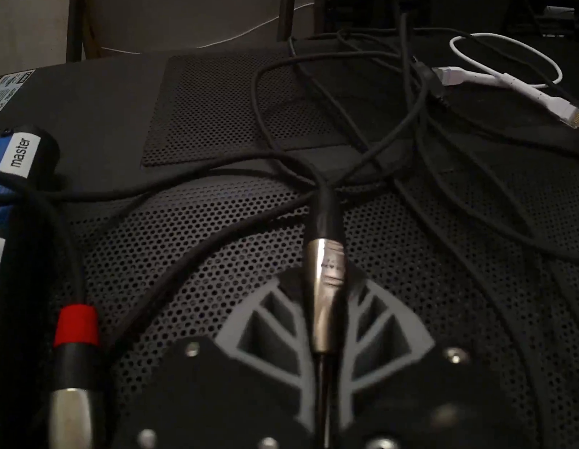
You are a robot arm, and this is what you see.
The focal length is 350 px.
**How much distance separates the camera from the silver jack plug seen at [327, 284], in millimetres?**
The camera is 102 millimetres from the silver jack plug seen at [327, 284].

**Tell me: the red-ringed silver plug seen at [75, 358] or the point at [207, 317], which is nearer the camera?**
Going with the red-ringed silver plug seen at [75, 358].

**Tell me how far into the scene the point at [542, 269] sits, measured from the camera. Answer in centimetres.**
Looks like 12.3 centimetres.

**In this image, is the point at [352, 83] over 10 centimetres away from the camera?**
Yes

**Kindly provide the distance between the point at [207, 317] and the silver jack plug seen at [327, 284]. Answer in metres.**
They're about 0.043 metres apart.

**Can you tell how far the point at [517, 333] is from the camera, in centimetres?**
10.1 centimetres, roughly.

